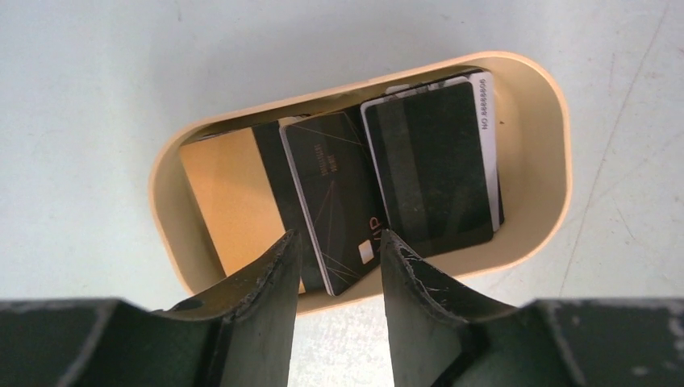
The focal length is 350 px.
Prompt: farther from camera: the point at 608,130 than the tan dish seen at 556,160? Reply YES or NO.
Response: YES

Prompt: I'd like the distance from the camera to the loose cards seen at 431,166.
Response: around 6.9 inches

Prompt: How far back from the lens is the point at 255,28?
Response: around 6.8 inches

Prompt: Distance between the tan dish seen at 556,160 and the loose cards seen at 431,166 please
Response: around 2.2 inches

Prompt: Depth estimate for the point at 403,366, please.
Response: around 3.5 inches

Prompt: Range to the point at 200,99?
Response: around 7.2 inches

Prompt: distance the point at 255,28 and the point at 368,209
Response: around 4.2 inches

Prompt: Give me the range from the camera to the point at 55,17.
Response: around 6.6 inches

